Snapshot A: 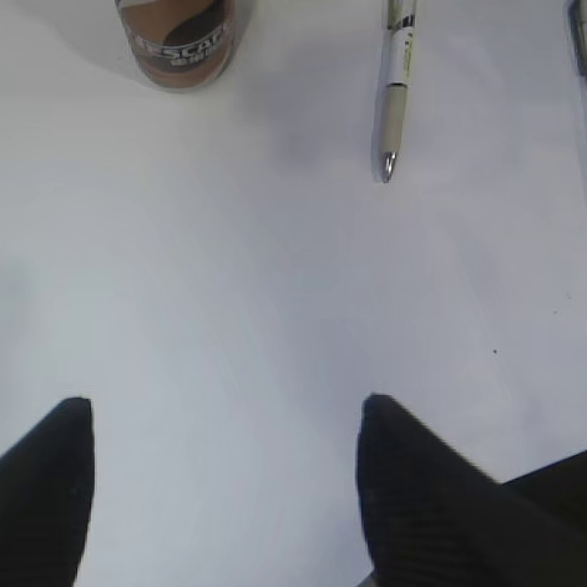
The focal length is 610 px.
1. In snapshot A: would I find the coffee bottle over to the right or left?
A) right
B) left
B
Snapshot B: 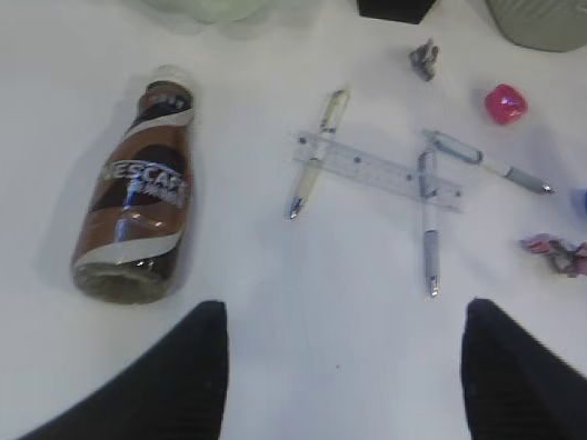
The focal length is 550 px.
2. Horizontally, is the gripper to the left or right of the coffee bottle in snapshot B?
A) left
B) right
B
